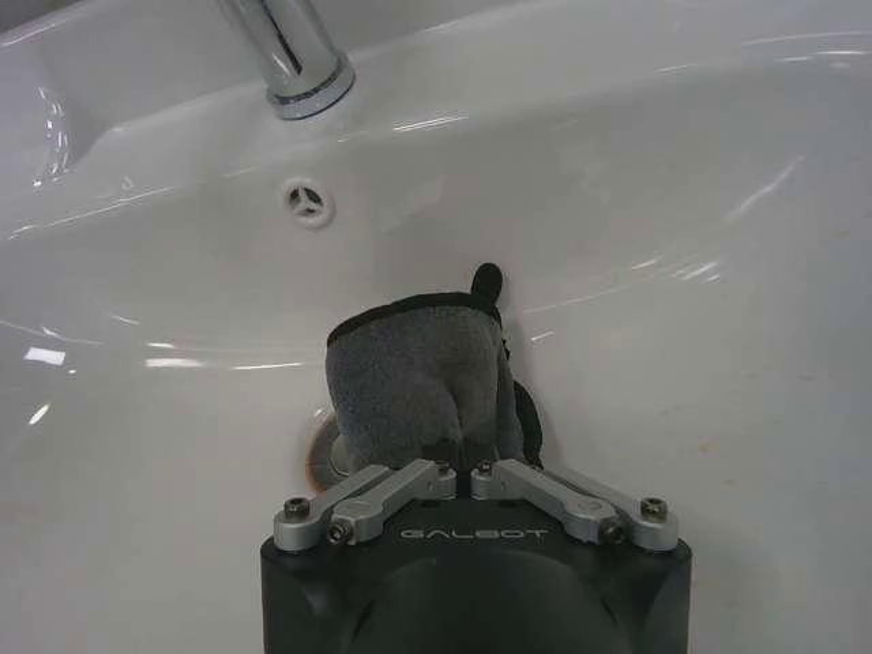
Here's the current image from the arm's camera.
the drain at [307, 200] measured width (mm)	29
